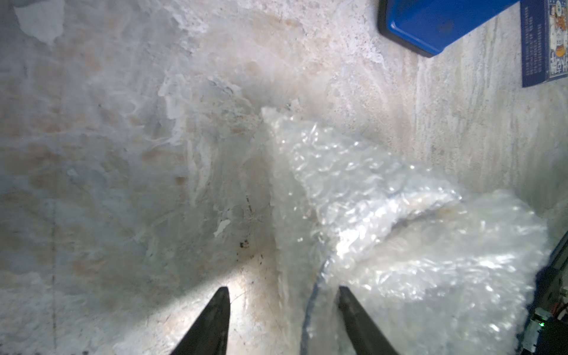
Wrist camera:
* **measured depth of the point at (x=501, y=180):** 24.0 cm
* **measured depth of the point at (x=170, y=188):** 10.5 cm
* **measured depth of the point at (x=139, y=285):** 10.2 cm
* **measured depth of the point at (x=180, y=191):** 10.7 cm
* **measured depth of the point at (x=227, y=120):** 11.4 cm
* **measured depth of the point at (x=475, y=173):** 21.6 cm
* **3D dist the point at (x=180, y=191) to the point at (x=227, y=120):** 4.5 cm
